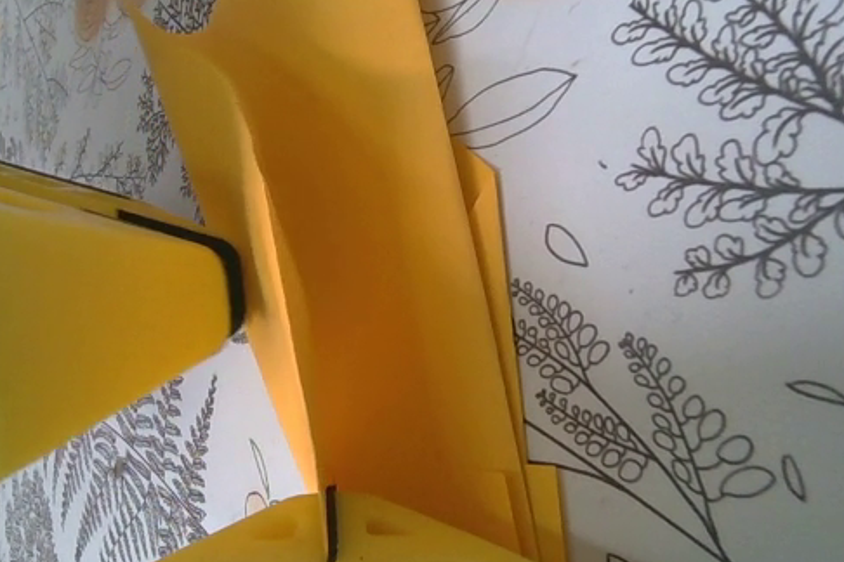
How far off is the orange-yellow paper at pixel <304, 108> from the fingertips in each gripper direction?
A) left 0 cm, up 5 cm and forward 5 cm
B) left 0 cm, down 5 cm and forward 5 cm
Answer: A
